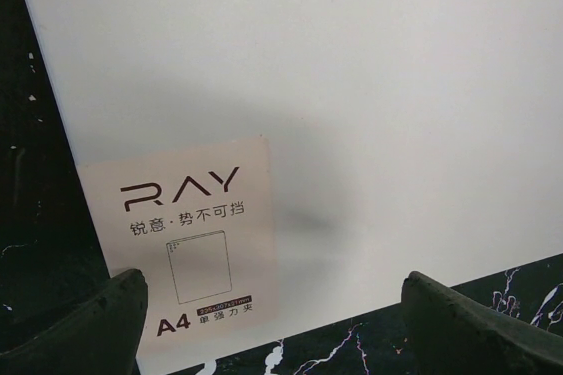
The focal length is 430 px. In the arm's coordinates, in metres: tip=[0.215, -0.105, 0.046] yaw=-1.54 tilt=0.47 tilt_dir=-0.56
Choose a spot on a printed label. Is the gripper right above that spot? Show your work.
Printed label: at (179, 203)
Going straight down, the gripper lands at: (257, 249)
Offset right in the image ≈ -0.027 m
Offset up in the image ≈ 0.023 m
Image right, in the arm's axes = (cos(yaw), sin(yaw)) = (cos(-1.54), sin(-1.54)) = (0.031, -1.000)
Image up, in the arm's axes = (-sin(yaw), cos(yaw)) = (1.000, 0.031)
Move = offset right * image right + offset up * image up = -0.027 * (0.031, -1.000) + 0.023 * (1.000, 0.031) = (0.022, 0.028) m
Target = tip + move = (0.215, -0.105) + (0.022, 0.028) = (0.237, -0.077) m
Length of the move = sqrt(0.022^2 + 0.028^2) = 0.036 m
Lined up (within 0.02 m)? 0.036 >= 0.02, so no
